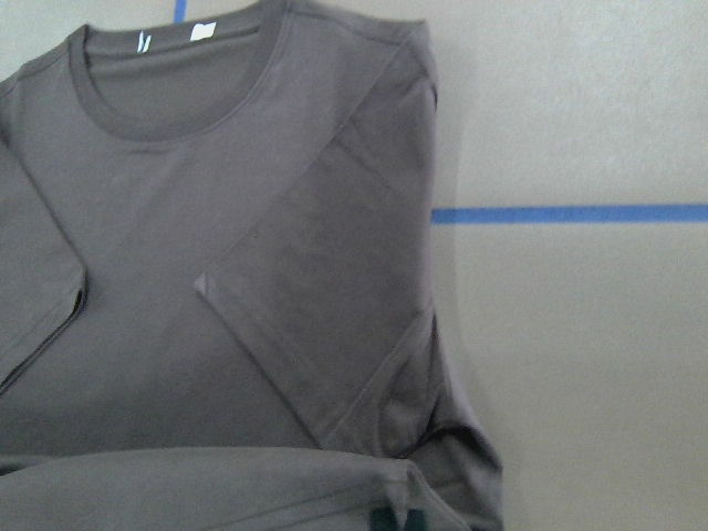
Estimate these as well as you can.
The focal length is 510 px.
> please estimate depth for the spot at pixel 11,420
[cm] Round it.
Looks like 35 cm.
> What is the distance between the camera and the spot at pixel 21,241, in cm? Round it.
It's about 38 cm away.
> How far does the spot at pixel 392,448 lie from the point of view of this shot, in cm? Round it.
28 cm from the camera.
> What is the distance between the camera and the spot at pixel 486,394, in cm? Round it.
That's 29 cm.
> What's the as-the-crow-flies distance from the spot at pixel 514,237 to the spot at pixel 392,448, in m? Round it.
approx 0.14 m
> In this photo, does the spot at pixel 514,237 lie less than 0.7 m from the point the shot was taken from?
Yes.
